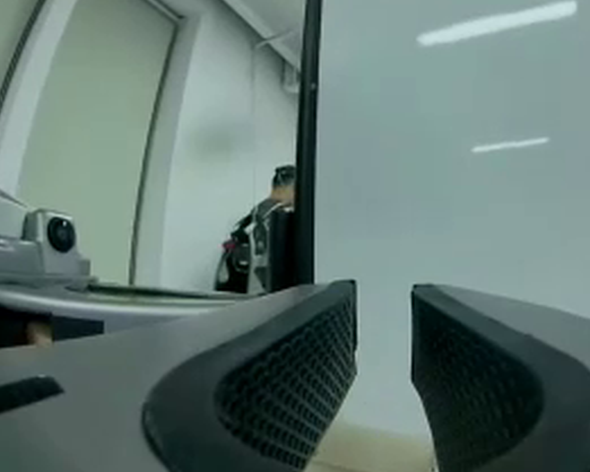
Farther one, the point at <410, 215> or the point at <582, 213>? Answer: The point at <410, 215>
Farther one, the point at <365, 143> or the point at <206, 59>? Answer: The point at <206, 59>
How far back from the lens is the point at <175, 274>? Answer in cm. Answer: About 196 cm
